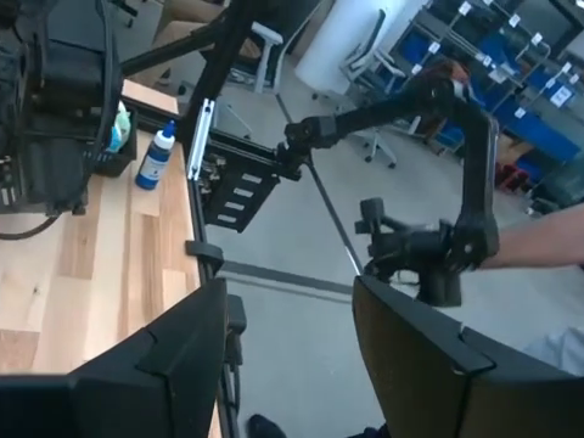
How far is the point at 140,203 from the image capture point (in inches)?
23.21

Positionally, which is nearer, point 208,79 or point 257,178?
point 208,79

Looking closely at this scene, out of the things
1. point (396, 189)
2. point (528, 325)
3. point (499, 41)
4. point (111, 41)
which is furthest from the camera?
point (499, 41)

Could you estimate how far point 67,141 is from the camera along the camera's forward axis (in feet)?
1.10

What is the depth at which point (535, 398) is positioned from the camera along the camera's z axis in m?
0.05

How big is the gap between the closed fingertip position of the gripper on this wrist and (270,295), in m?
1.85

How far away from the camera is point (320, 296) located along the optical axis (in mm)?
2131

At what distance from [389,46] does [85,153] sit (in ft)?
16.19

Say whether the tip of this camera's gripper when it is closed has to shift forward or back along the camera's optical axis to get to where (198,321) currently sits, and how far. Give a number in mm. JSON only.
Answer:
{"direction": "back", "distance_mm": 35}

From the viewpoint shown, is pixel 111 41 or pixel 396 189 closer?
pixel 111 41

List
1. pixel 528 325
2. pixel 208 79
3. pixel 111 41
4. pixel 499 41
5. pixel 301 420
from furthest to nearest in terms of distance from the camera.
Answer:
pixel 499 41 > pixel 528 325 > pixel 301 420 > pixel 208 79 > pixel 111 41

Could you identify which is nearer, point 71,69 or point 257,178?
point 71,69

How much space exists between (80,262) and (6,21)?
39.3 cm

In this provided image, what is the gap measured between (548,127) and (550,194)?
36.54 inches

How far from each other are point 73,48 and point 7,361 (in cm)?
28.5

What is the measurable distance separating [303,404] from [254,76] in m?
2.10

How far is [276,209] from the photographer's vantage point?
2545mm

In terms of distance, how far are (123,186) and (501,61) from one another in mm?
5607

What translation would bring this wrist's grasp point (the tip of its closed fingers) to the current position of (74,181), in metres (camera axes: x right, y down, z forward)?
(-0.196, -0.054, 0.229)

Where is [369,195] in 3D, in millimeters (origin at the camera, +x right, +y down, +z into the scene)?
(665, -207, 3523)

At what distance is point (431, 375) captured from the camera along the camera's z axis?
70 millimetres

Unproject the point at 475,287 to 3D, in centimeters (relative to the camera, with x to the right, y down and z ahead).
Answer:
(140.1, 53.1, 314.4)

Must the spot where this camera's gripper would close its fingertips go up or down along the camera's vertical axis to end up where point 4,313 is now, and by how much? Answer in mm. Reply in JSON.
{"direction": "down", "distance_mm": 74}

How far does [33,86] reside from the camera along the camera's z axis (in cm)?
29.2

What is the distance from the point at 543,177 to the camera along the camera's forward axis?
5809 mm

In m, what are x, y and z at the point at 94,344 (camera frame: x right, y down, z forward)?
(-0.208, 0.132, 0.395)

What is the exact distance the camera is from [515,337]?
287.7cm
